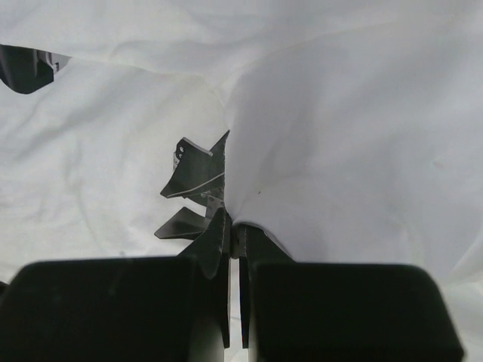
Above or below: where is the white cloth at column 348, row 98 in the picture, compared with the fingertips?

Above.

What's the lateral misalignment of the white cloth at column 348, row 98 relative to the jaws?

Right by 2.2 inches.

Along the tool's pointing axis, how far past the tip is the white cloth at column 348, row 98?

1.9 inches.

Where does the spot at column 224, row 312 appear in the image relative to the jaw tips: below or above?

Below.

